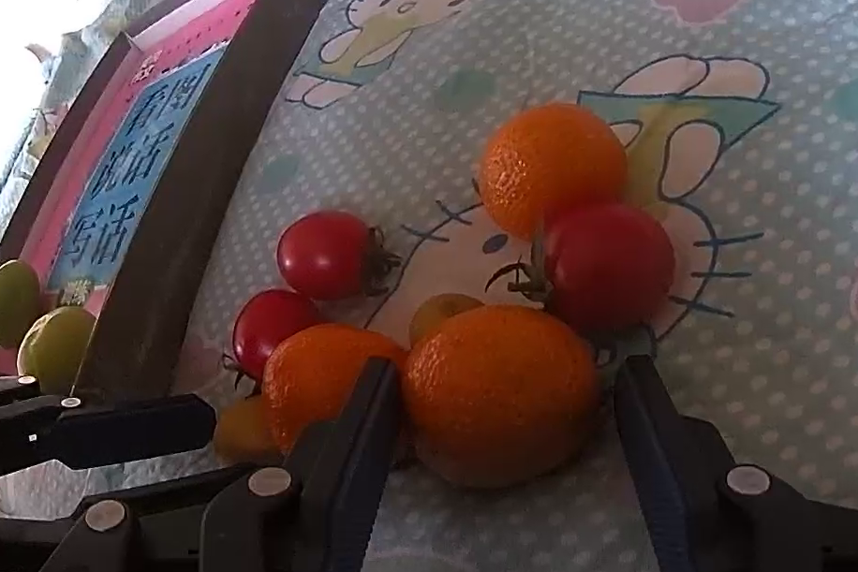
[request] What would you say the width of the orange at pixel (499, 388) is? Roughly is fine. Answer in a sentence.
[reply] The span of the orange at pixel (499, 388) from edge to edge is 4 centimeters.
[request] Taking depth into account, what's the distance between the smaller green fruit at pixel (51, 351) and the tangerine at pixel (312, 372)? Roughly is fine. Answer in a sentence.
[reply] The distance separating the smaller green fruit at pixel (51, 351) and the tangerine at pixel (312, 372) is roughly 12 centimeters.
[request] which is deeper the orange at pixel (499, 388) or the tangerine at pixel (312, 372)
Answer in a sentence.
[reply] Comparing the orange at pixel (499, 388) with the tangerine at pixel (312, 372), the object at greater depth is the tangerine.
